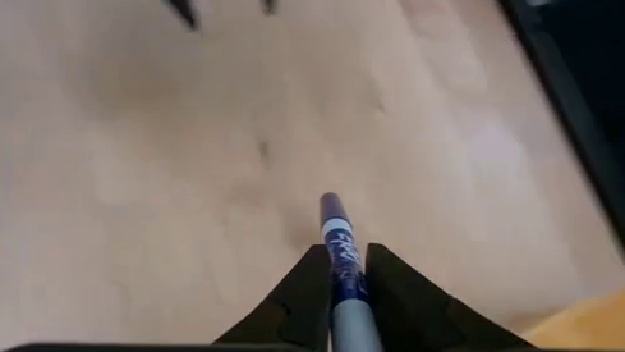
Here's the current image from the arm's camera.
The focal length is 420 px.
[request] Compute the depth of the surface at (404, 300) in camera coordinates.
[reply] 7.2 centimeters or so.
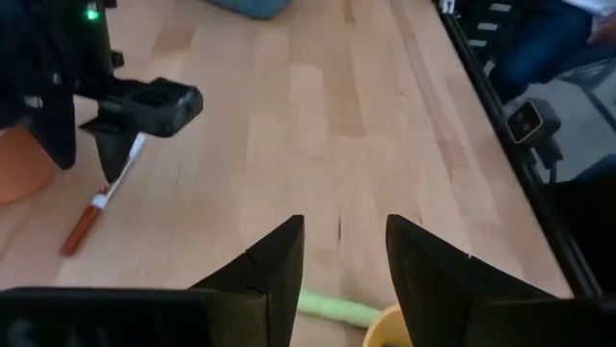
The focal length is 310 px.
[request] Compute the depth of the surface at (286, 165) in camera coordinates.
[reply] 34.6 centimeters or so.
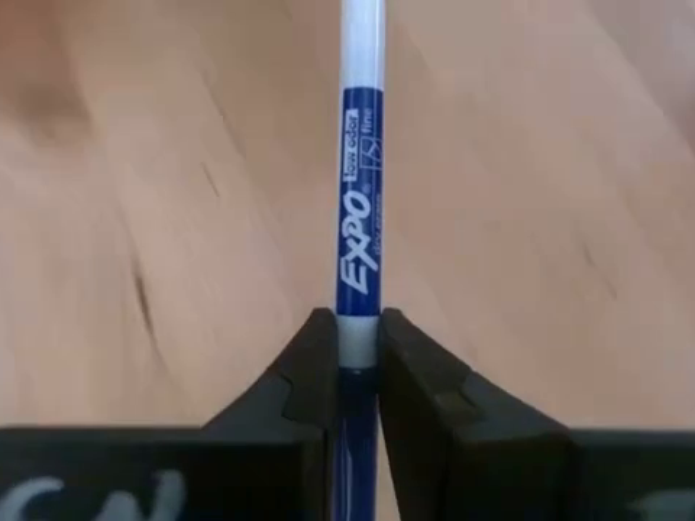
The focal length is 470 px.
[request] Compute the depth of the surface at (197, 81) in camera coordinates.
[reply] 18.7 centimeters or so.
